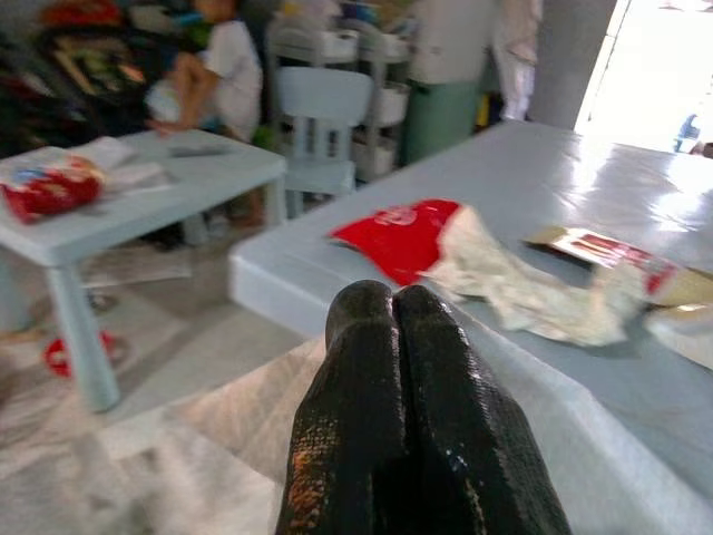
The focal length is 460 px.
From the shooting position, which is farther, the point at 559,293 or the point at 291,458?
the point at 559,293

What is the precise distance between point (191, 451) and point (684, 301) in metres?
0.969

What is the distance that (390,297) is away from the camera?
3.81 inches

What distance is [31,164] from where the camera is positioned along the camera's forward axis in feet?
3.597

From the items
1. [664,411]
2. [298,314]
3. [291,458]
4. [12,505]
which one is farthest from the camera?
[12,505]

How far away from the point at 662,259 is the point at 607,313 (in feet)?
0.720

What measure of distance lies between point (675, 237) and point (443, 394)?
0.553 metres

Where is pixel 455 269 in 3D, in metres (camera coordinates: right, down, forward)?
(0.075, 0.003, 0.361)

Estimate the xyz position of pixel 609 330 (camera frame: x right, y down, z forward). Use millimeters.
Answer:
(154, 41, 280)

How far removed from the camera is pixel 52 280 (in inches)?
35.31

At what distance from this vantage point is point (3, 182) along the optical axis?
917 mm

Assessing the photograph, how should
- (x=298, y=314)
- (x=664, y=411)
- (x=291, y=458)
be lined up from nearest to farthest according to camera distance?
(x=291, y=458), (x=664, y=411), (x=298, y=314)

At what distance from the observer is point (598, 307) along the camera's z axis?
29.1 centimetres

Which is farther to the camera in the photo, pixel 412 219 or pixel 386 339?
pixel 412 219

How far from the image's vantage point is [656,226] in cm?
52.3

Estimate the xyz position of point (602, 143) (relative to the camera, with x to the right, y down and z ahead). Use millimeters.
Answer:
(468, -236, 879)

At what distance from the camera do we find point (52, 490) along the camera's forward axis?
90.1 centimetres

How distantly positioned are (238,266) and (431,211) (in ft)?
0.561

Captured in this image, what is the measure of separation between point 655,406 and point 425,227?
20.7 cm

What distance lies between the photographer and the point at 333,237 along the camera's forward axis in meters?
0.380

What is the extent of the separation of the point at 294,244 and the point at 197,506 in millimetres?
760

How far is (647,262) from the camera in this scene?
41.3 cm

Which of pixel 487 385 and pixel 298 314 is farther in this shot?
pixel 298 314
